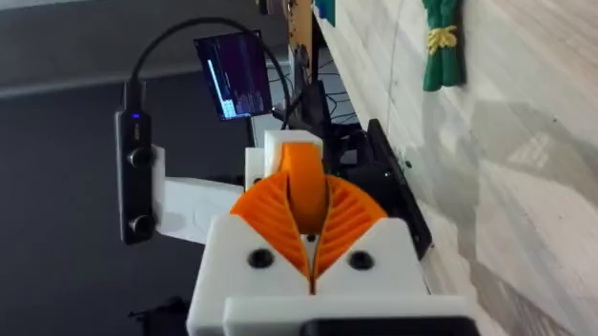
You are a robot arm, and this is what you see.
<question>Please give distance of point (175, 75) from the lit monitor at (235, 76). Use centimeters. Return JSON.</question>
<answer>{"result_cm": 178.1}</answer>
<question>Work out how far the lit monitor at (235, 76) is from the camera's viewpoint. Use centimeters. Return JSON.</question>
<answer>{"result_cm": 215.7}</answer>
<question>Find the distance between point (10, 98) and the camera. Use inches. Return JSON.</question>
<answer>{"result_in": 134.3}</answer>
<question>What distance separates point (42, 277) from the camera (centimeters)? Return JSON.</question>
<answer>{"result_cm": 259.3}</answer>
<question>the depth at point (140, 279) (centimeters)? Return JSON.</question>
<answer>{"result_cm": 264.5}</answer>
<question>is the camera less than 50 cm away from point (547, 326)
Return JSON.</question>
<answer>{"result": true}</answer>
